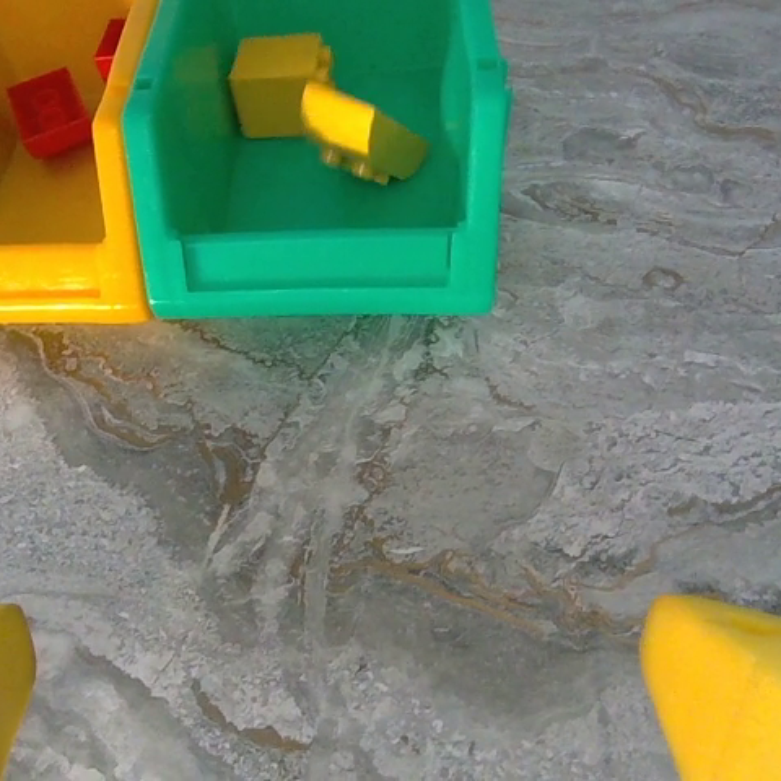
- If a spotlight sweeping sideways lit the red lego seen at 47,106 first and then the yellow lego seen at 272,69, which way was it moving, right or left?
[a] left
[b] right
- [b]
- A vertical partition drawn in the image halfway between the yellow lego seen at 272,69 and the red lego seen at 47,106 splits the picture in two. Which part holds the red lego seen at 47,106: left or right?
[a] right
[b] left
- [b]
